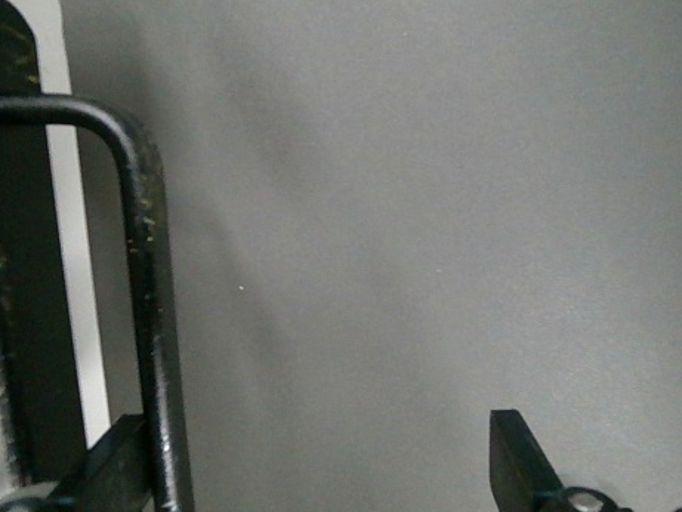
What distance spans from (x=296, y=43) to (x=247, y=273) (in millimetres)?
114

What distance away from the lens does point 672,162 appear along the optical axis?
0.271m

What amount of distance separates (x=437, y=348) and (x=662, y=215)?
130 millimetres

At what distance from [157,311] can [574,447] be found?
0.842 ft

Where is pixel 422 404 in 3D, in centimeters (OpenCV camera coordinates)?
(4.3, 7.8, 30.5)

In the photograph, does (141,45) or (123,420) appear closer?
(123,420)

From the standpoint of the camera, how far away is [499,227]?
11.07 inches

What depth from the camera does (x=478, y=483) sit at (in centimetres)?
31.5

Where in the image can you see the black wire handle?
(150, 315)

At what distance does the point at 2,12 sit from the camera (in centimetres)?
14.1

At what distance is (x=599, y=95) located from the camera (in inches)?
10.41

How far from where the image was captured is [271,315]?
0.972 feet

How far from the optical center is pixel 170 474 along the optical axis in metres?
0.145

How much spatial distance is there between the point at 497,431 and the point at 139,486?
89 mm

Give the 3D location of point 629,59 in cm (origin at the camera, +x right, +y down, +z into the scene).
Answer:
(13.6, -9.2, 26.0)

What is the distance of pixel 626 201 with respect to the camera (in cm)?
27.6

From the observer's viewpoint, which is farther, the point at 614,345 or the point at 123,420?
the point at 614,345
